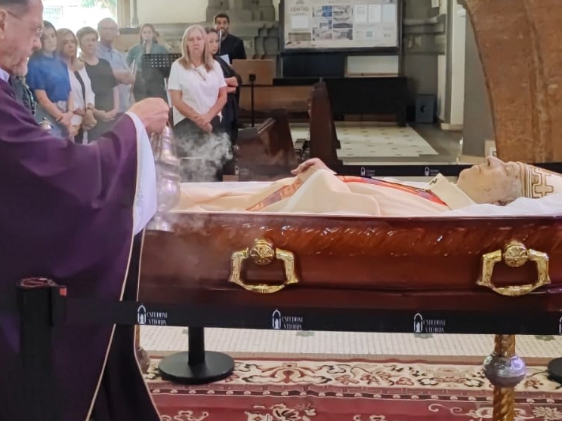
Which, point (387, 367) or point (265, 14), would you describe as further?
point (265, 14)

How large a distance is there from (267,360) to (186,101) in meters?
2.43

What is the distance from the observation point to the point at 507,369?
2.46m

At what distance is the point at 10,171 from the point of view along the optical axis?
6.23 feet

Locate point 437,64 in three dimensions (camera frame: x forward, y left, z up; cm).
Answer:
(1382, -252, 235)

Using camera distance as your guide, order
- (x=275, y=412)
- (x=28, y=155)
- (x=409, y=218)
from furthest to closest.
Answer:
(x=275, y=412) > (x=409, y=218) > (x=28, y=155)

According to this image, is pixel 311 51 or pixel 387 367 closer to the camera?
pixel 387 367

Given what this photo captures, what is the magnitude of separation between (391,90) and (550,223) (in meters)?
11.3

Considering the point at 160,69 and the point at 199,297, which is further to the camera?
the point at 160,69

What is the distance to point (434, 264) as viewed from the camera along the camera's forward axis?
236cm

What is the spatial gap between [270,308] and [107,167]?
1.68 ft

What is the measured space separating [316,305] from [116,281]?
1.90 ft

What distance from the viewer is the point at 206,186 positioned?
300 centimetres

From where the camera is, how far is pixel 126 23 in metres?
14.5

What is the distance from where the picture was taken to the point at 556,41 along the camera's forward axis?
4.19 meters

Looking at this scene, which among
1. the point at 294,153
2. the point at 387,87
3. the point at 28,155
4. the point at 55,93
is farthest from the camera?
the point at 387,87

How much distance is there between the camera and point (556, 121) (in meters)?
4.32

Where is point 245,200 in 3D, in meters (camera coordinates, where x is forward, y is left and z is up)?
(2.76, 0.11, 0.03)

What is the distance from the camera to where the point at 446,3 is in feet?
39.8

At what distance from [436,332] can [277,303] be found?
2.23 feet

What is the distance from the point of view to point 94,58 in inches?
257

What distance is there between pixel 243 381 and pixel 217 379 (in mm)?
109

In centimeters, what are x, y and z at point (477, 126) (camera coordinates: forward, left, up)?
(801, -181, 78)
